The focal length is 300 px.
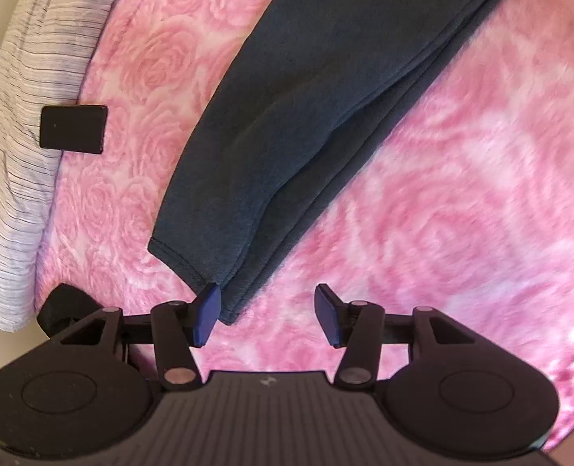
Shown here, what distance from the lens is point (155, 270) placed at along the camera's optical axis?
1.086 ft

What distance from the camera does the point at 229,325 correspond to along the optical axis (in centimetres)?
28.1

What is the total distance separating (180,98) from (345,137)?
19.4cm

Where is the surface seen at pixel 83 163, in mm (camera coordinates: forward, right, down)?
(397, -330, -112)

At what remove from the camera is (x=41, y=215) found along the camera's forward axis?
0.443 meters

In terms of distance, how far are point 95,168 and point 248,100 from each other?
29.2cm

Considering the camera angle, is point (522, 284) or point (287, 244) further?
point (287, 244)

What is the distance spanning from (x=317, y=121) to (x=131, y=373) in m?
0.202

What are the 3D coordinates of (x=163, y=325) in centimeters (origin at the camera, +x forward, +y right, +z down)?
(8.4, -3.8, 2.9)

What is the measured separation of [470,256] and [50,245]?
703 mm

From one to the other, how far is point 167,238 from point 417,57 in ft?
0.953

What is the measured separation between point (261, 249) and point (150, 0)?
0.398 meters

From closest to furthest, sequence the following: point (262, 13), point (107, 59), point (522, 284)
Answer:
point (522, 284) < point (262, 13) < point (107, 59)

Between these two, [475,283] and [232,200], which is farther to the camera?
[232,200]

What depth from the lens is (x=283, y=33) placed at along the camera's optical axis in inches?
8.73

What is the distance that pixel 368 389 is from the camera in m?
0.063

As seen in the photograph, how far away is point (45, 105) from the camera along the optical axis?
0.350 metres

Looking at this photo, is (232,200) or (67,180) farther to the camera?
(67,180)

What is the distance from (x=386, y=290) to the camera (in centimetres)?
21.4

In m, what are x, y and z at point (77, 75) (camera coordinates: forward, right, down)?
(0.374, -0.362, -0.275)

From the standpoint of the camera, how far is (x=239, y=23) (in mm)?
248

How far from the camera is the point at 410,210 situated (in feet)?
0.660

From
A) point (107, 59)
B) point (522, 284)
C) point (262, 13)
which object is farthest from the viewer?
point (107, 59)
